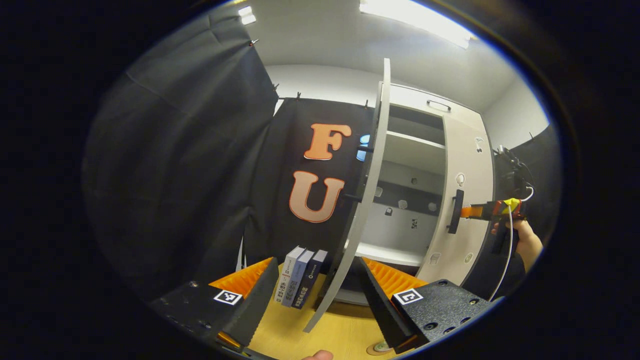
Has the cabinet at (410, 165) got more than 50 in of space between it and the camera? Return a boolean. False
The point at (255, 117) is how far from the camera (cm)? It's roughly 80.2 cm from the lens.
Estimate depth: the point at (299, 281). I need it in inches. I'd say 16.9 in.
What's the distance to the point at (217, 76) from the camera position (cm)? Roughly 40.5 cm from the viewpoint.
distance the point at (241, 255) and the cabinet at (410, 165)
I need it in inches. Roughly 43.6 in in a straight line.
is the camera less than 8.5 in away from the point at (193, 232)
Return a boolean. False
